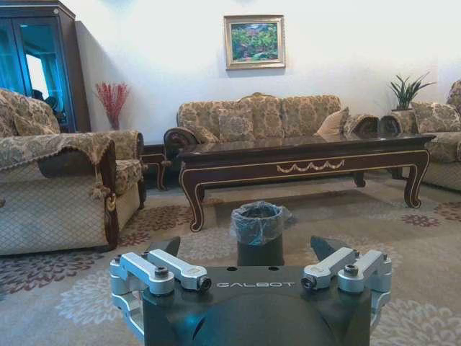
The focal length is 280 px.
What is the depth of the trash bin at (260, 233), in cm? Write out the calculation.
Actual span: about 20.9 cm
Edges: (235, 233), (282, 233)
Apparent span = 282 - 235 = 47 px
Depth = focal length * actual span / apparent span = 280 * 20.9 / 47 = 124.5 cm
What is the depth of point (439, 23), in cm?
385.8
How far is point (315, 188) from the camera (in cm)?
274.0
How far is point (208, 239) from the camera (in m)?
1.708
